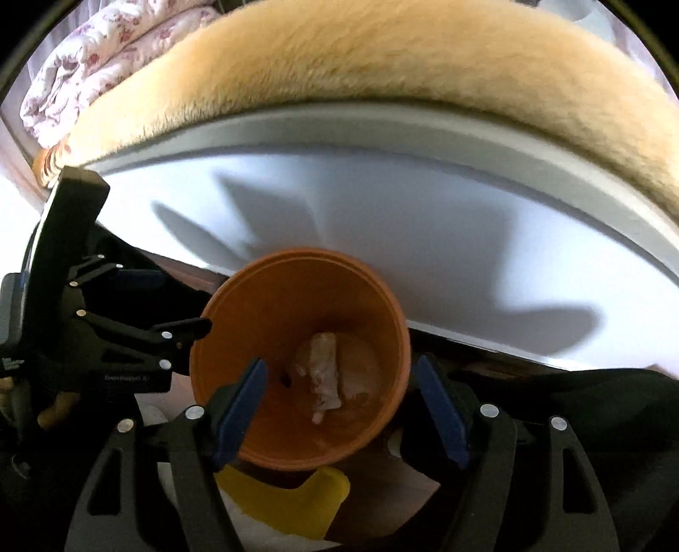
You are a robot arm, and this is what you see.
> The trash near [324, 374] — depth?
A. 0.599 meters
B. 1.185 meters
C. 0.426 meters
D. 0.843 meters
C
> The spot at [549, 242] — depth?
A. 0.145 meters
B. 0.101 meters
A
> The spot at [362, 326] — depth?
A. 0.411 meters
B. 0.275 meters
A
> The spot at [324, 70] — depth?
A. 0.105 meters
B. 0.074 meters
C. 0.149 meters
B
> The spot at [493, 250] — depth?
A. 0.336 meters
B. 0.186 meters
B
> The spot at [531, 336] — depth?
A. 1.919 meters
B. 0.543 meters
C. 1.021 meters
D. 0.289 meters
D
